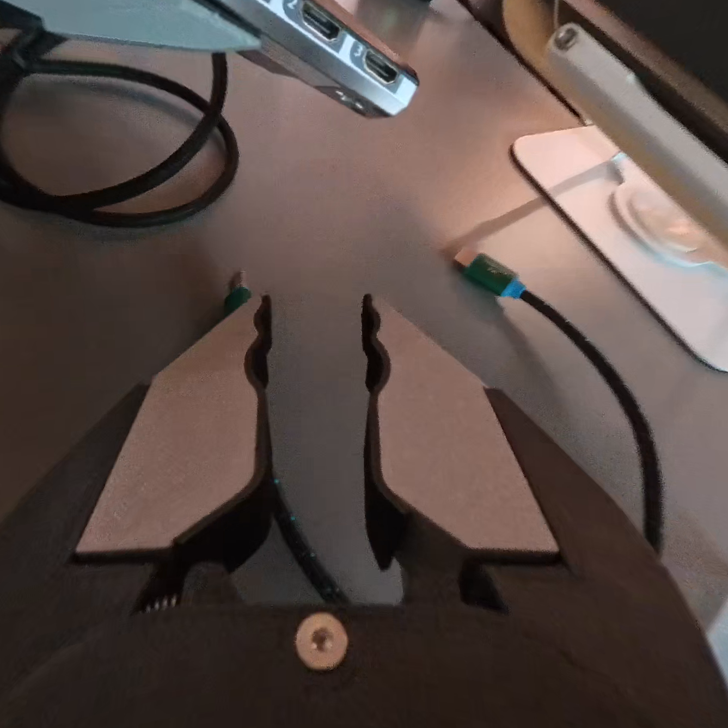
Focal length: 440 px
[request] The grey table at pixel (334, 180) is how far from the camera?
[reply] 26.6 centimetres
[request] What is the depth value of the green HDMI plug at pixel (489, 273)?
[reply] 25.7 centimetres
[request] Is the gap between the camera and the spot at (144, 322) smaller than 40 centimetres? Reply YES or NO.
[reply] YES
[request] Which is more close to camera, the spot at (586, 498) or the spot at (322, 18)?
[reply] the spot at (586, 498)
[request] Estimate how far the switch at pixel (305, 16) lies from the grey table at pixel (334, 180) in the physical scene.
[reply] 13.4 centimetres
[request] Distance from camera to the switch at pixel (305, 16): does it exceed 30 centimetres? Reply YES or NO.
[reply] NO
